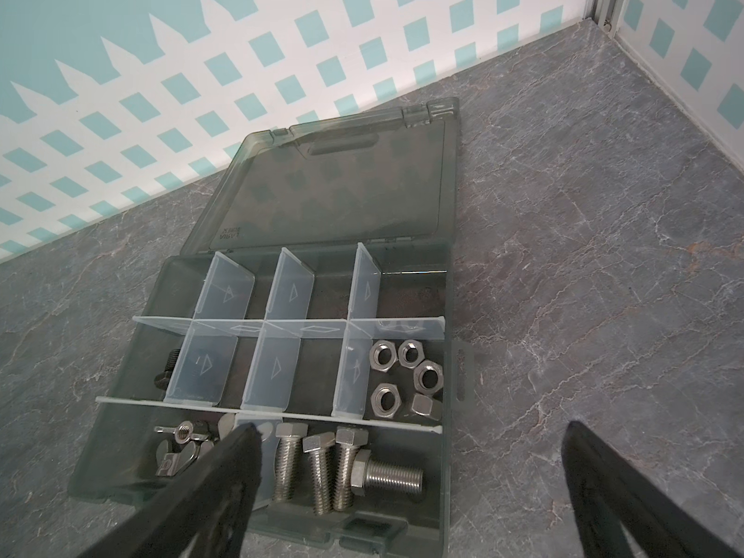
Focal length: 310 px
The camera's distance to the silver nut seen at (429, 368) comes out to 9.9 inches.
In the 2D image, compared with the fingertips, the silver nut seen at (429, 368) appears higher.
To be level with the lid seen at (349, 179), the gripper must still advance 12.5 inches.
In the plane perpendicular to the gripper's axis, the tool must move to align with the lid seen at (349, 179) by 2.7 inches left and 0.3 inches up.
